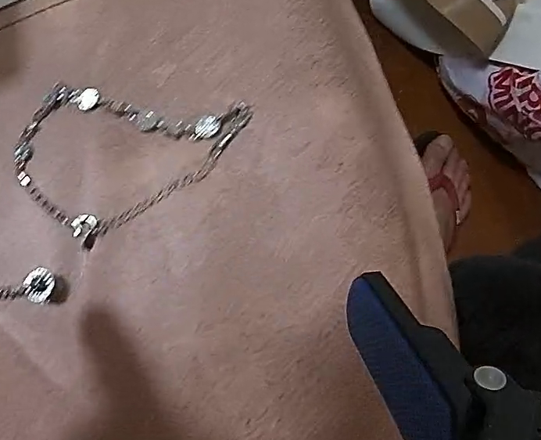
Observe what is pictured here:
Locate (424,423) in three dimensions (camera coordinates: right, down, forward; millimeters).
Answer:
(30, 39, 82)

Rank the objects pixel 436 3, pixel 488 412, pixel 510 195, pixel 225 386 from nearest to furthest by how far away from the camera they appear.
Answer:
pixel 488 412, pixel 225 386, pixel 436 3, pixel 510 195

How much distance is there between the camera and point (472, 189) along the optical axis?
59.7cm

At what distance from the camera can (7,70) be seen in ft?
0.534

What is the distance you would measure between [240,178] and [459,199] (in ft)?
1.561

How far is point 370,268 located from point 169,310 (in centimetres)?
6.4

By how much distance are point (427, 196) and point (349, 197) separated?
0.124 ft

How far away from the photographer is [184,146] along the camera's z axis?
0.157 m

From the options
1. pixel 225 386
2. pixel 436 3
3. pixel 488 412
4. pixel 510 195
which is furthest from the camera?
pixel 510 195

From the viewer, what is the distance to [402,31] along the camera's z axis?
60.6cm

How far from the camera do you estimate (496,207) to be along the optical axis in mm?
594

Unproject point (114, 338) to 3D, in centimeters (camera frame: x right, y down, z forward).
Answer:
(-4.8, 3.9, 14.6)

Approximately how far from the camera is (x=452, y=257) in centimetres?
58.3

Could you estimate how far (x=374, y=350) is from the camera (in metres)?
0.107

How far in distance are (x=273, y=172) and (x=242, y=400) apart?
0.240 ft

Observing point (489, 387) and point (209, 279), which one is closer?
point (489, 387)

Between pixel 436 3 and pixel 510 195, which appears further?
pixel 510 195

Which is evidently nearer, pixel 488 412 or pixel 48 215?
pixel 488 412

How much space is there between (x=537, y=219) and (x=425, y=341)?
1.981 ft

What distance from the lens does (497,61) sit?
1.598 ft

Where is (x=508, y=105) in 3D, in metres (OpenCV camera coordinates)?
(0.262, -0.110, 0.466)

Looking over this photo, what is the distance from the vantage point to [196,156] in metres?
0.157

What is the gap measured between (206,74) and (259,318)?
0.276ft
